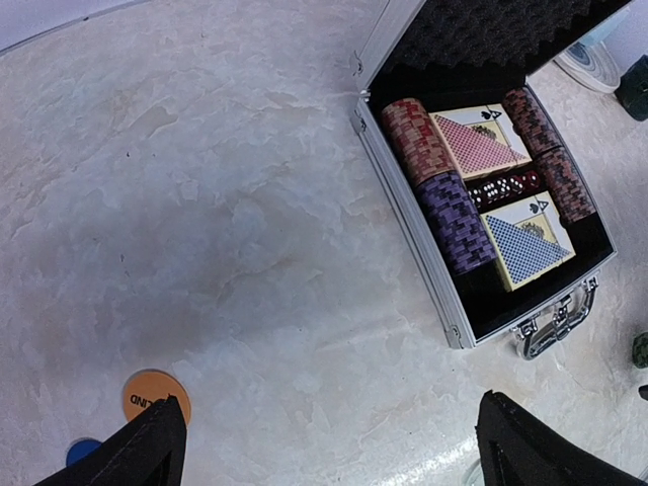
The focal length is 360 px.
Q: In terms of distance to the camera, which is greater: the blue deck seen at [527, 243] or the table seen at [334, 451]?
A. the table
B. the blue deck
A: B
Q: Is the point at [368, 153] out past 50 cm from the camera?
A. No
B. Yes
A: A
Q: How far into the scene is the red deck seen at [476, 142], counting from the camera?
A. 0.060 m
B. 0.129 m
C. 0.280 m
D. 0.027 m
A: C
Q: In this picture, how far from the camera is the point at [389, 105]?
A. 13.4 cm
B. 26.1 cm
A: B
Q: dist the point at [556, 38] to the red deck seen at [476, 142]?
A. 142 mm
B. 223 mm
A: A
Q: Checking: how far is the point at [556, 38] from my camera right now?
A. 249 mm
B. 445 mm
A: A
